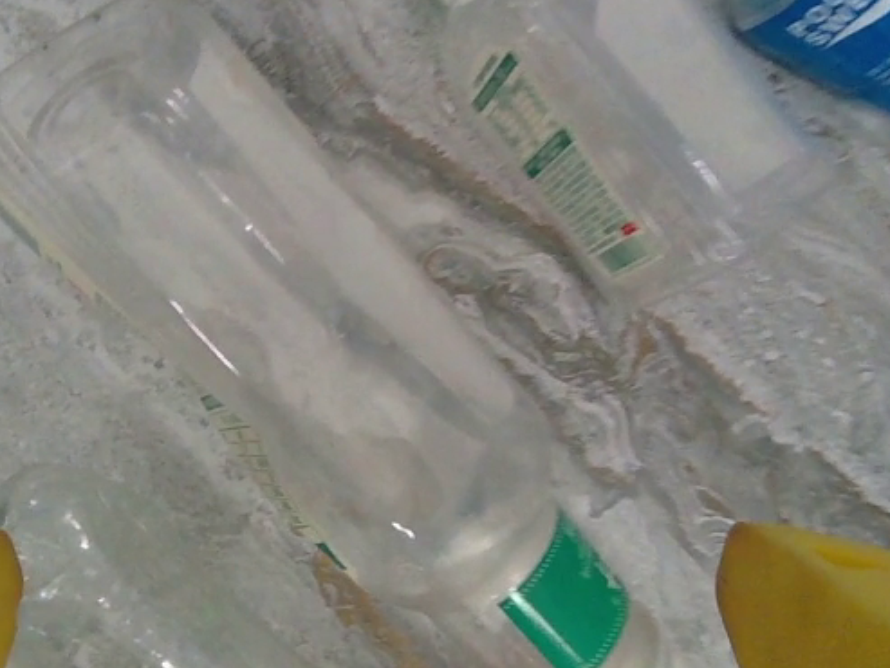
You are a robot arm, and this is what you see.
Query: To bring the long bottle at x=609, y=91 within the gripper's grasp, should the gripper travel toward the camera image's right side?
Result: yes
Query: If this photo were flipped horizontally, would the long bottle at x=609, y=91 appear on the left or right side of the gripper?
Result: left
